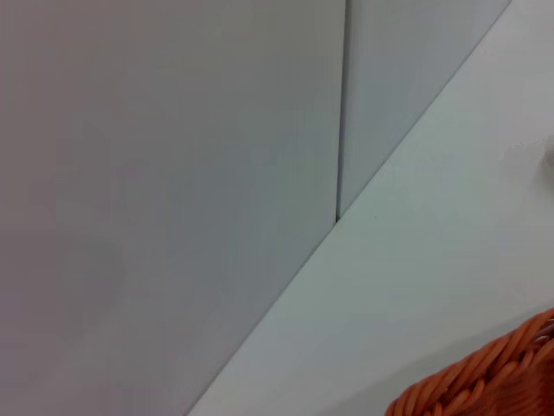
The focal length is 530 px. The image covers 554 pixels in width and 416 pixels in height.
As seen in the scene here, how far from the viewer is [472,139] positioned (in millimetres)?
390

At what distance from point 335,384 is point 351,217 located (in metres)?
0.11

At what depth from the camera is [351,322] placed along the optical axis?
0.30 m

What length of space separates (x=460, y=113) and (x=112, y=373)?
326 millimetres

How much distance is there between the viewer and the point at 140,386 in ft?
0.71

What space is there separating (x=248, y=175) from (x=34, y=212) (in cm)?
9.9

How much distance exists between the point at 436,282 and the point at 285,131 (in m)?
0.14

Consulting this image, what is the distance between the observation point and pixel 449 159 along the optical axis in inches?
14.88

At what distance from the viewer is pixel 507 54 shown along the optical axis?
46.0 cm

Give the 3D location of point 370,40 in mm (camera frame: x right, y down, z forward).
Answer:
(51, -87, 270)

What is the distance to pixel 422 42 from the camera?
339 millimetres

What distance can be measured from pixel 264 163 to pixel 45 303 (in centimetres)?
10.8

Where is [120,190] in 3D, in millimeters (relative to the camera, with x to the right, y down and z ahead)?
(-46, -6, 161)

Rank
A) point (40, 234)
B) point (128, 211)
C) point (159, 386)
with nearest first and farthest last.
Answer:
point (40, 234) < point (128, 211) < point (159, 386)

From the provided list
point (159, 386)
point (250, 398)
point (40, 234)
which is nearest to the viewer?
point (40, 234)

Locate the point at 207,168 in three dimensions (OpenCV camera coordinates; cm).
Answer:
(-2.4, -1.5, 19.4)

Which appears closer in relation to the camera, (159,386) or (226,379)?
(159,386)

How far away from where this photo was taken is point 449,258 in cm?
32.0

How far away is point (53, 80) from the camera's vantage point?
127mm

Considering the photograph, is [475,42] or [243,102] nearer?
[243,102]

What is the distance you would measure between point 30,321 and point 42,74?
7.1 centimetres

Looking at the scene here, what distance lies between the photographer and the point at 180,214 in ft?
0.63

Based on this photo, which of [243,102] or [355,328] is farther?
[355,328]
